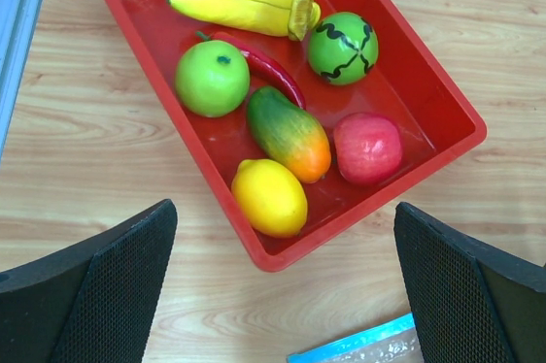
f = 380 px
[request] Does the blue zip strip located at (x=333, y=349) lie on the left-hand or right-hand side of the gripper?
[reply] right
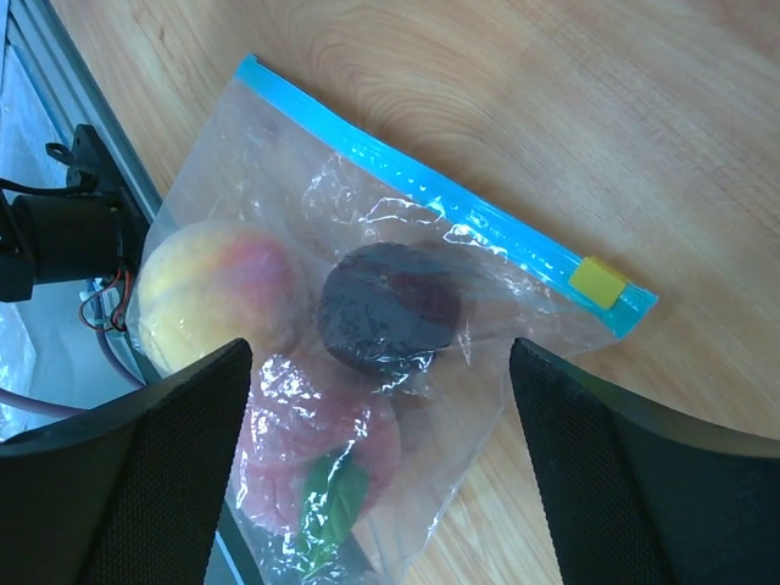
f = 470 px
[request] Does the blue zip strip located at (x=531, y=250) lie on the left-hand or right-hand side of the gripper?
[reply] right
